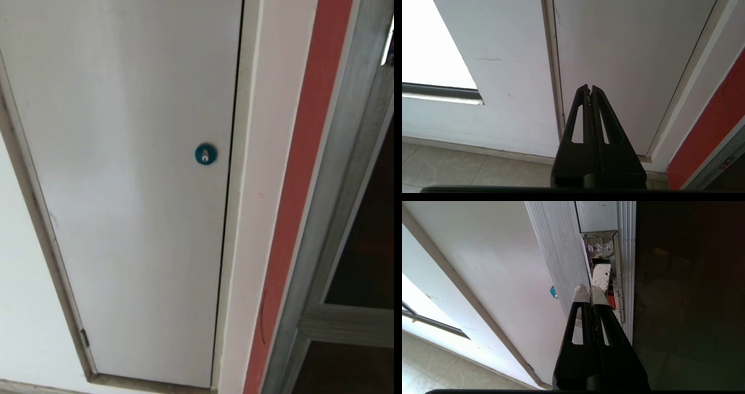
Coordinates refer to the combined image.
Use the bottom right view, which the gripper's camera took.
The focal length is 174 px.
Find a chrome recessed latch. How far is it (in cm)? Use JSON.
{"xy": [602, 275], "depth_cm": 13.7}
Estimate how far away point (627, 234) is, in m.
0.12
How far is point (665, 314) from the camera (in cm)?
16.2
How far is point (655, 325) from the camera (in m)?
0.17
